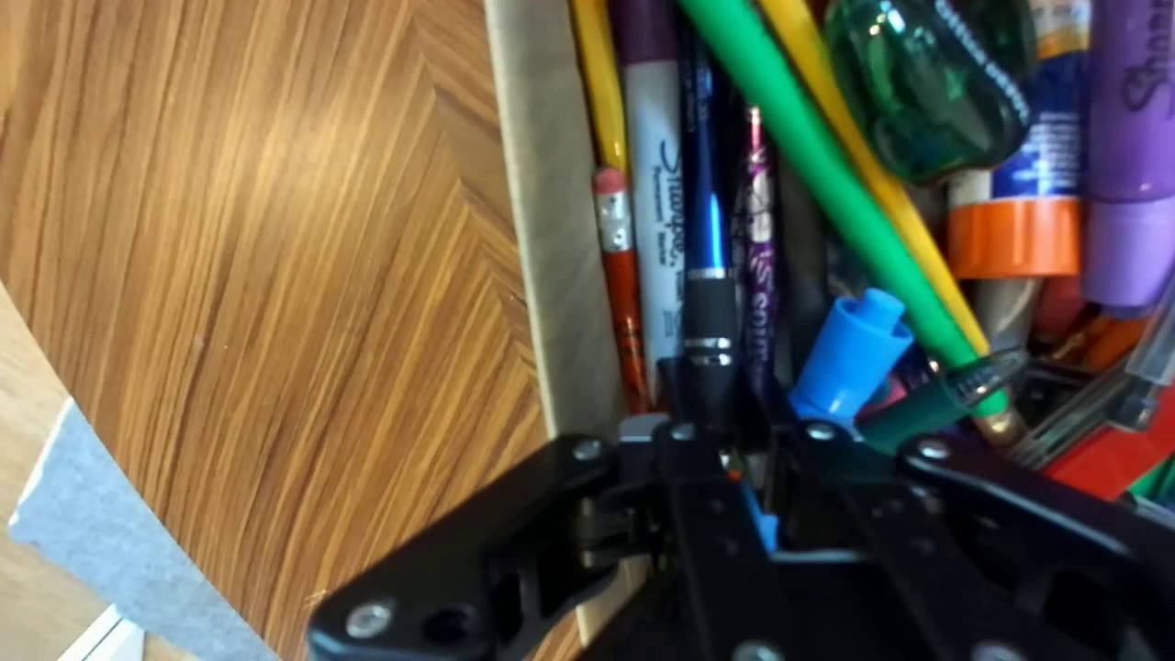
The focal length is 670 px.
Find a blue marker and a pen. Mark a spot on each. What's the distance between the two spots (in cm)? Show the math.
Blue marker: at (863, 342), depth ≈ 14.5 cm
Pen: at (646, 42), depth ≈ 15.1 cm
Offset in the image plane ≈ 8.2 cm
Depth offset = 15.1 − 14.5 = 0.6 cm
Distance = √(offset in the image plane² + depth offset²) = √(8.2² + 0.6²) = 8.2 cm
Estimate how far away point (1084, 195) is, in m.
0.143
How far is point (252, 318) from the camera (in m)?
0.242
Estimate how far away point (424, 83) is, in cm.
20.4
